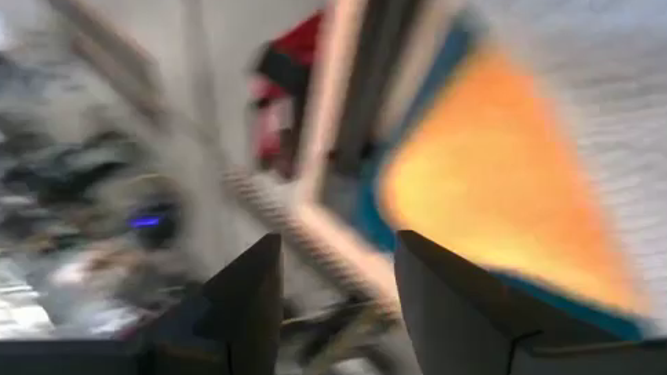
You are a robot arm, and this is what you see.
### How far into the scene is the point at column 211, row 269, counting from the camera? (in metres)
5.20 metres

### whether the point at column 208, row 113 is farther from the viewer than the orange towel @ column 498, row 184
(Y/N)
Y

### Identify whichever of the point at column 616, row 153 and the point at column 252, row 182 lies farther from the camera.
The point at column 252, row 182

